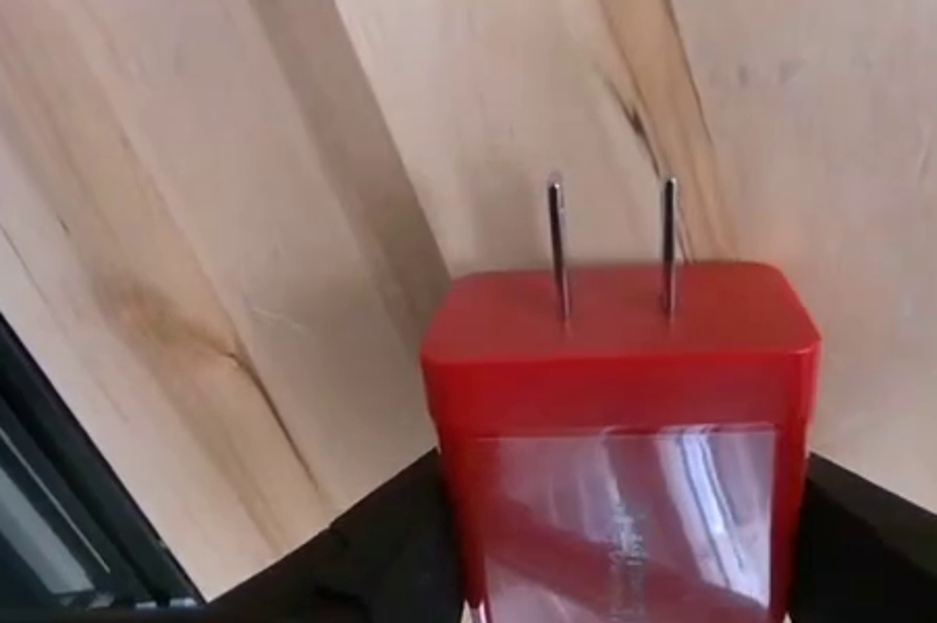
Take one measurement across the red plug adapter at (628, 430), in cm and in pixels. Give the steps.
True size ~ 4.1 cm
Edges: (439, 430), (805, 430)
Size in pixels = 805 - 439 = 366 px
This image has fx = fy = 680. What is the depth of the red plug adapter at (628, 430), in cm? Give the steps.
Distance = focal length * true size / size in pixels = 680 * 4.1 / 366 = 7.6 cm
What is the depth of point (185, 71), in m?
0.089
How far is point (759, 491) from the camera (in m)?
0.078
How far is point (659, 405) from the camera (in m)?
0.074
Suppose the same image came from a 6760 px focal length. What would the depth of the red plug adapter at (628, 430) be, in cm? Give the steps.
Distance = focal length * true size / size in pixels = 6760 * 4.1 / 366 = 75.7 cm
